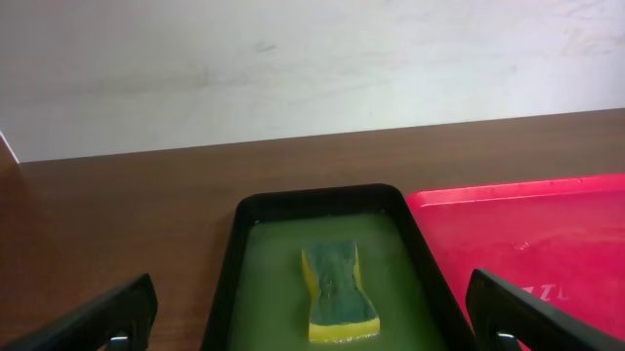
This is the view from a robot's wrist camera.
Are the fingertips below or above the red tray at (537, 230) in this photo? below
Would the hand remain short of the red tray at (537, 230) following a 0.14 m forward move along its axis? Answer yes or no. yes
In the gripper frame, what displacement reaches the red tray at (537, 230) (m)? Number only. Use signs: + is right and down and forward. (0.243, 0.131, 0.210)
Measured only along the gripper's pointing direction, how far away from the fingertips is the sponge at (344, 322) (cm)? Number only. 9.3
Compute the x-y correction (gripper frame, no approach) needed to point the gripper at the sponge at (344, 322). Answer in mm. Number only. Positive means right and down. (23, 130)
